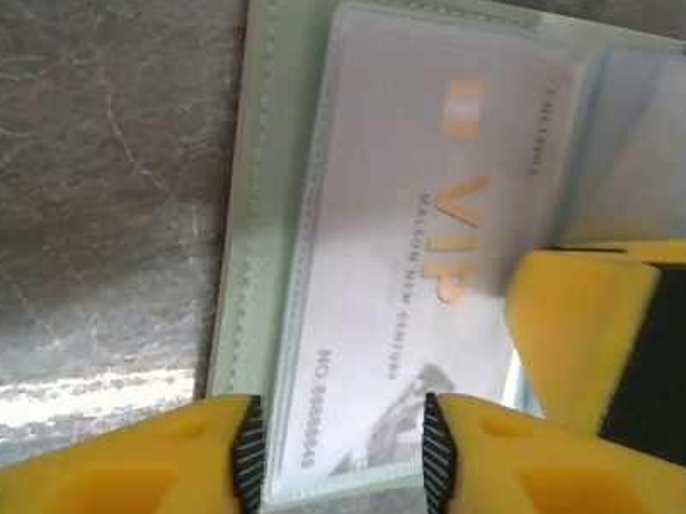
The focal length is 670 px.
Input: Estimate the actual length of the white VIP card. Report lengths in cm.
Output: approx. 9.5 centimetres
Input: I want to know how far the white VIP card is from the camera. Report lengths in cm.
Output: approx. 12.5 centimetres
